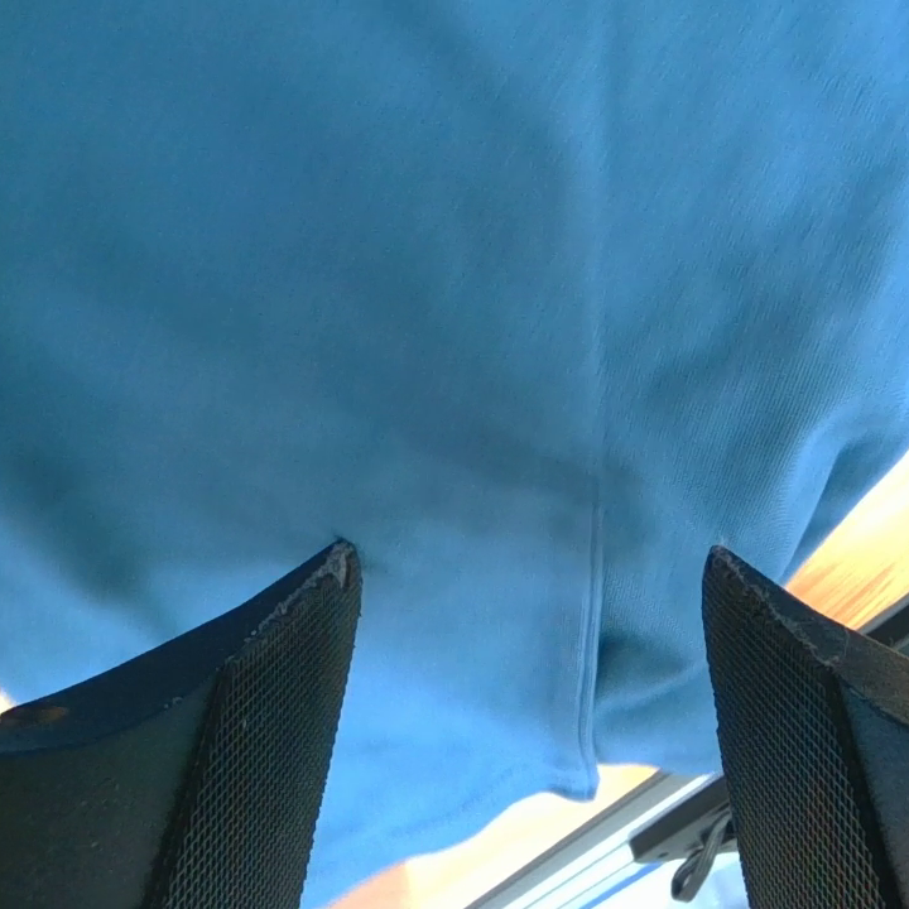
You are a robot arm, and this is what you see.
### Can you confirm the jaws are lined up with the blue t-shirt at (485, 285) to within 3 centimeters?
nope

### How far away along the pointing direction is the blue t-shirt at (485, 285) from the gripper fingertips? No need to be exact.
2 centimeters

